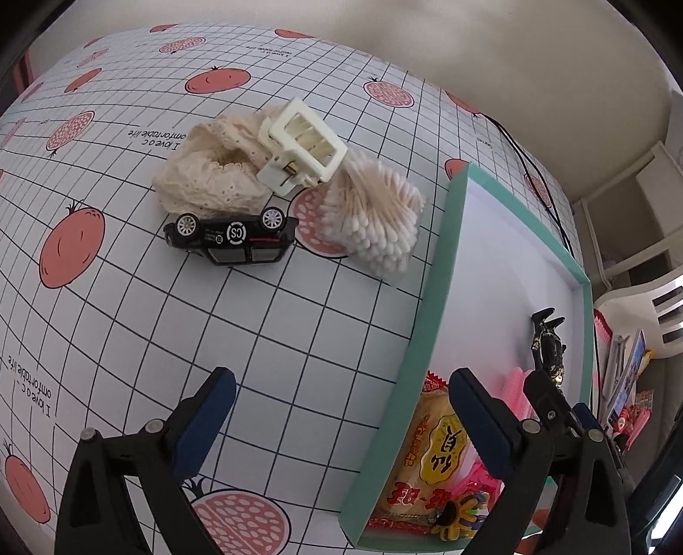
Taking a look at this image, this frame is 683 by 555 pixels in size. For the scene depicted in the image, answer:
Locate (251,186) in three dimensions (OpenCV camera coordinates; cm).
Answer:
(-5.0, -5.2, 13.9)

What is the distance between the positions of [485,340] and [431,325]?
0.231ft

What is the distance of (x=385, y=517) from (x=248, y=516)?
0.08 metres

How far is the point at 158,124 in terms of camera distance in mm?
167

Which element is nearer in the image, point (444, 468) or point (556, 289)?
point (444, 468)

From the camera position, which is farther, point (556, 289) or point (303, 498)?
point (556, 289)

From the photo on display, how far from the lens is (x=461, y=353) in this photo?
6.61 inches

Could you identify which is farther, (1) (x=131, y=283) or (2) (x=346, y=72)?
(2) (x=346, y=72)

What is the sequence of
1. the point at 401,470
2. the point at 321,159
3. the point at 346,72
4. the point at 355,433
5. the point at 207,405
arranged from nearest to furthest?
the point at 207,405 < the point at 401,470 < the point at 355,433 < the point at 321,159 < the point at 346,72

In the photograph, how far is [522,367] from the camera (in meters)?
0.18

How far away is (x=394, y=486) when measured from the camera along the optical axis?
4.13 inches

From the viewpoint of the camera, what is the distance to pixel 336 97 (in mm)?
237

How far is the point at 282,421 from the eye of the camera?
0.12 metres

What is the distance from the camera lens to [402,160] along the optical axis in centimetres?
22.4

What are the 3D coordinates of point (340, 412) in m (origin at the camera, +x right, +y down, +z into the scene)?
(-0.001, 0.075, 0.135)

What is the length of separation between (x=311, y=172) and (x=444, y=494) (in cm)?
20.2

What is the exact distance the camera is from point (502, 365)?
0.17 metres

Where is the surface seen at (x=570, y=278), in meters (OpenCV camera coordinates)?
(0.287, -0.005, 0.244)

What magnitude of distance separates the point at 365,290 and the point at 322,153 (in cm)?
9.0

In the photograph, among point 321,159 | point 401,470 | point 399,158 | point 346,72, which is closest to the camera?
point 401,470

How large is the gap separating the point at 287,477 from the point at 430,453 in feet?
0.26

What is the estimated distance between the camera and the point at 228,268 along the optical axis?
0.478 ft

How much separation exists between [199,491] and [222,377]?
8.3 cm
